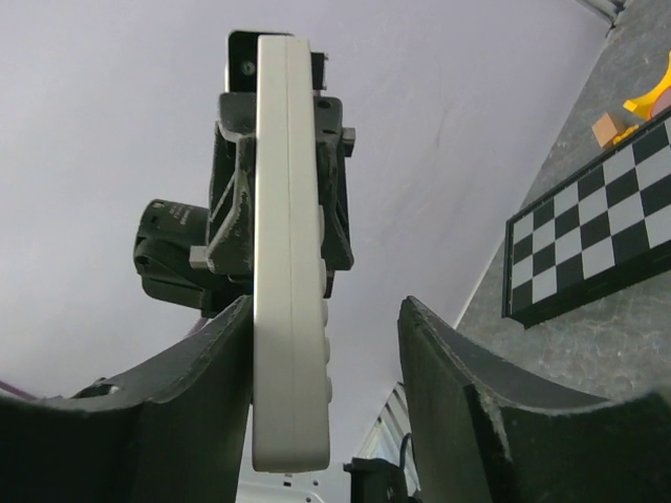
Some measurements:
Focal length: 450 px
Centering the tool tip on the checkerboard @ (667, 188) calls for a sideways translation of 31 centimeters right.
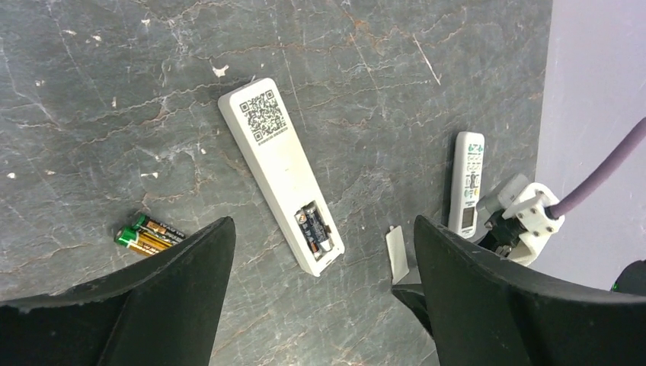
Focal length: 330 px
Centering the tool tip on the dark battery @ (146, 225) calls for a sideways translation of 10 centimeters left.
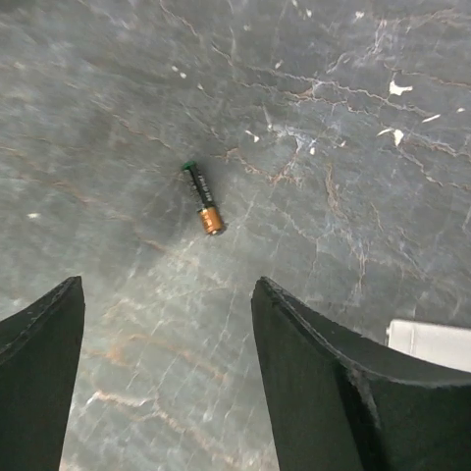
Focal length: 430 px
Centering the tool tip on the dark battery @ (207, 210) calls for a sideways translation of 2 centimeters right.
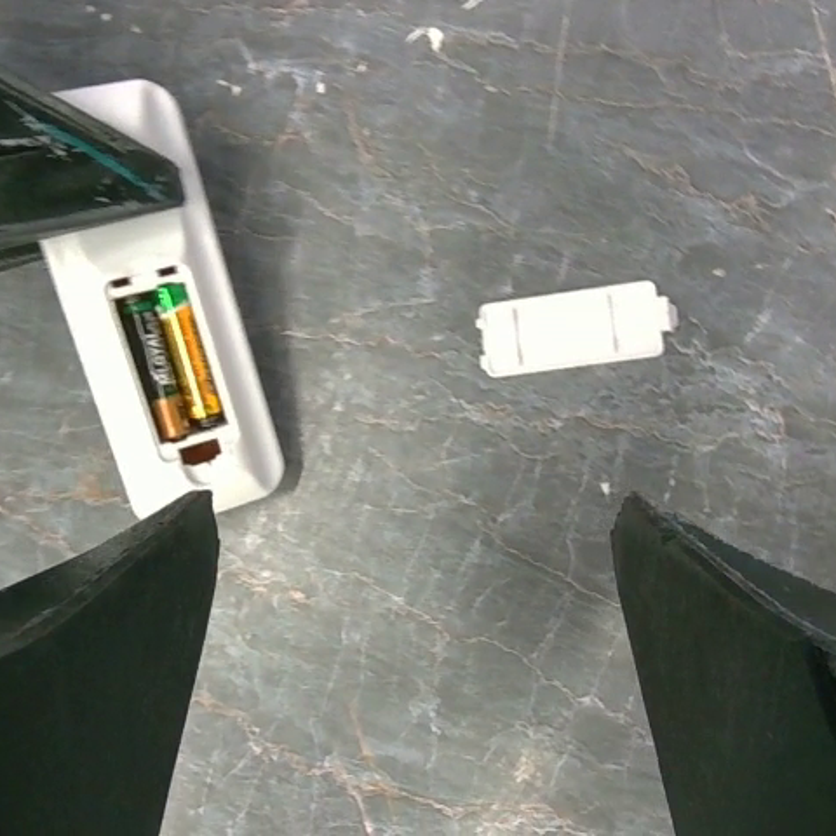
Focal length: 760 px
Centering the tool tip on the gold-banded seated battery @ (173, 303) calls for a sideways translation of 7 centimeters left.
